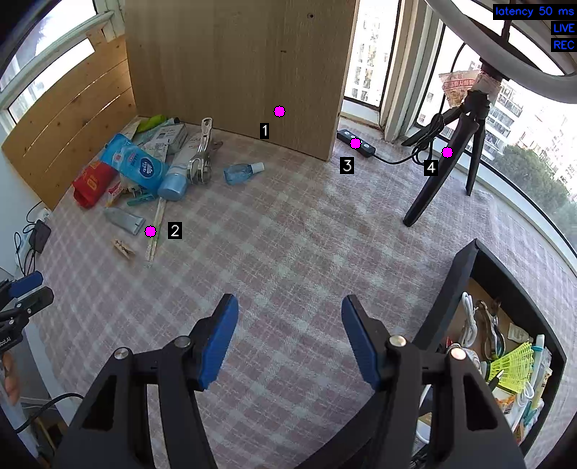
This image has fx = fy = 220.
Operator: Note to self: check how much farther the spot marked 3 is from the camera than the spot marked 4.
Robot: The spot marked 3 is more remote from the camera than the spot marked 4 by 4.7 inches.
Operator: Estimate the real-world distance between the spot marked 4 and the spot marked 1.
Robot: The real-world distance between the spot marked 4 and the spot marked 1 is approximately 8.9 inches.
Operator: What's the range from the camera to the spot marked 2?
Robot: Along the camera's viewing axis, the spot marked 2 is 10.4 inches out.
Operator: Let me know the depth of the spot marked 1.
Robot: From the viewpoint of this photo, the spot marked 1 is 10.8 inches away.
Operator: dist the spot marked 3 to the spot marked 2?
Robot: As the crow flies, the spot marked 3 to the spot marked 2 is 12.8 inches.
